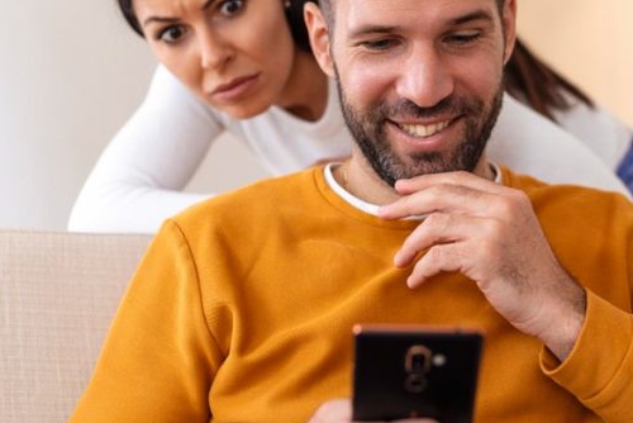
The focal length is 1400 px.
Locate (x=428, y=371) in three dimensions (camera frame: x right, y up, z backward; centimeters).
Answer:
(8, -11, -94)

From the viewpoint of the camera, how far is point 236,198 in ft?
4.54

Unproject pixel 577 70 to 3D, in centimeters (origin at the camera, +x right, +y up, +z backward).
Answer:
(79, 43, -420)

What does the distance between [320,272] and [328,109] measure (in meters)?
0.77

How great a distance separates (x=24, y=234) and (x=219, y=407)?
363 millimetres

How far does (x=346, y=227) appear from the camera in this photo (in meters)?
1.34

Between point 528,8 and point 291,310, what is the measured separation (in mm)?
2980

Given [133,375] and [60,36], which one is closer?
[133,375]

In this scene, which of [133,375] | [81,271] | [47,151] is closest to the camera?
[133,375]

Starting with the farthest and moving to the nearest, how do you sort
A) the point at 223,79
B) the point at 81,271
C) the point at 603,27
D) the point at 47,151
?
the point at 603,27 > the point at 47,151 > the point at 223,79 > the point at 81,271

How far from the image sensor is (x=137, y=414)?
123 cm

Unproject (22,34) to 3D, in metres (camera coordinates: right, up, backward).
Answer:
(-0.71, 0.43, -3.44)

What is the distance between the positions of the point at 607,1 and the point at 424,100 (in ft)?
10.2

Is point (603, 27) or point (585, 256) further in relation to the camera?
point (603, 27)

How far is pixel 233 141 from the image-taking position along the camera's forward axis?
362cm

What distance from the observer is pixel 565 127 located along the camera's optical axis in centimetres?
219

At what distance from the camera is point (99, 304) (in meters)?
1.49

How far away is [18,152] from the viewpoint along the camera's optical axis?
135 inches

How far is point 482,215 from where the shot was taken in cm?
121

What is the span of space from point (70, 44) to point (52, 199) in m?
0.38

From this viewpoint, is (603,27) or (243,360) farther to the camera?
(603,27)

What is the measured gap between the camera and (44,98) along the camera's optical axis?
3.46 metres

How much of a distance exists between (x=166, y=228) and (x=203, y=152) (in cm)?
86
